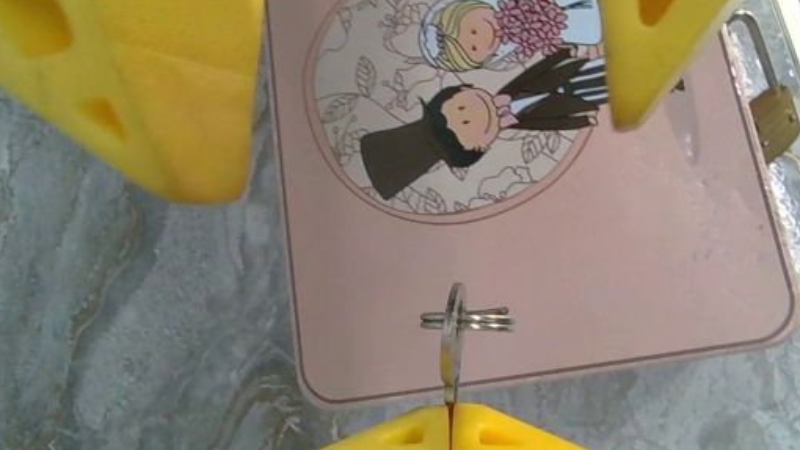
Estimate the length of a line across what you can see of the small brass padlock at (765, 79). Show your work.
True span ≈ 7.0 cm
Opposite edges: (747, 12), (785, 151)
Span in pixels = √((785 − 747)² + (151 − 12)²) = 144 px
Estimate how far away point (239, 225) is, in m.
0.345
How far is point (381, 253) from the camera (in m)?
0.233
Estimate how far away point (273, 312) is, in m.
0.331
